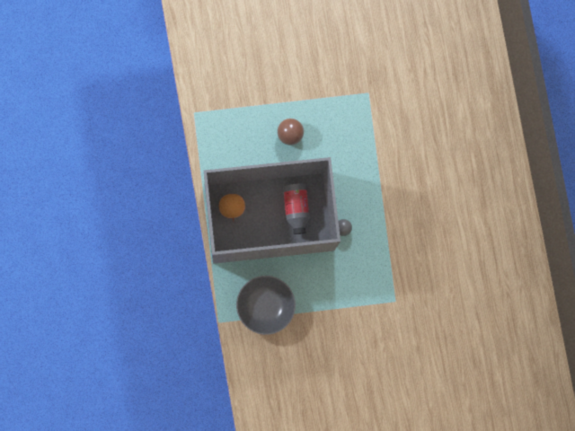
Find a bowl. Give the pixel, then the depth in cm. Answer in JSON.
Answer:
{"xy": [265, 304], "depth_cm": 426.8}

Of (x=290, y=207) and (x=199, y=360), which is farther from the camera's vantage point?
(x=199, y=360)

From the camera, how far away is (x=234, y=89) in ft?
14.22

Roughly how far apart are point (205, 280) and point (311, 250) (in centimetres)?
74.2

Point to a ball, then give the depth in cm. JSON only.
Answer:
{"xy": [290, 131], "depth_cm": 425.9}

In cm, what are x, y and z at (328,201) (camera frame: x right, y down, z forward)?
(9.9, -3.4, 423.8)

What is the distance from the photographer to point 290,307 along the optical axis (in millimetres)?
4245

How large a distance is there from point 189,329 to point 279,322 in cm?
69.0

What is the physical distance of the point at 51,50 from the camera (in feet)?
16.30

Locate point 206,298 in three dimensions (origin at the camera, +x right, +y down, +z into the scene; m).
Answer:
(-0.228, 0.233, 4.899)

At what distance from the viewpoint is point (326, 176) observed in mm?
4211

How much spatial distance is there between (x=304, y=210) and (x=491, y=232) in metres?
0.47

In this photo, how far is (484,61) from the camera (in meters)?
4.37

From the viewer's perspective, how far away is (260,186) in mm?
4304

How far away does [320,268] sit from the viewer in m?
4.29

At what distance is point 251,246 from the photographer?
168.71 inches

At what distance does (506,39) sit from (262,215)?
2.461 ft

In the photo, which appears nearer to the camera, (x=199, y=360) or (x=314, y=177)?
(x=314, y=177)

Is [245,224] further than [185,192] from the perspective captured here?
No
